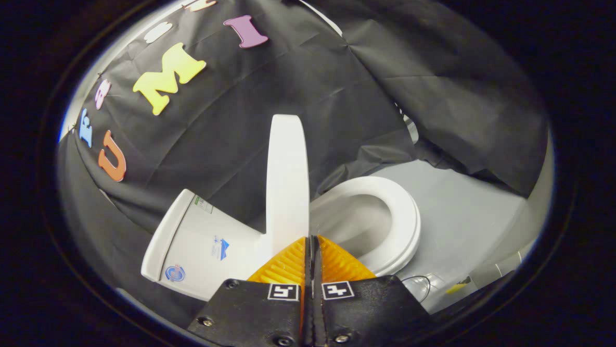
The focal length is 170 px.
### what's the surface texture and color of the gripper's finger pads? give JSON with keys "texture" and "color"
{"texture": "ridged", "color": "orange"}

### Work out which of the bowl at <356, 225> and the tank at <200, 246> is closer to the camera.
tank

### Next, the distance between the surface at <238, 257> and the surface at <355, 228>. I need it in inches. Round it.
15

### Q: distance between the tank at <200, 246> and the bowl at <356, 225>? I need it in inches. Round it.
19

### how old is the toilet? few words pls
Can't tell from the photo.

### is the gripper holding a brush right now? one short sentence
No, there's no brush in the gripper.

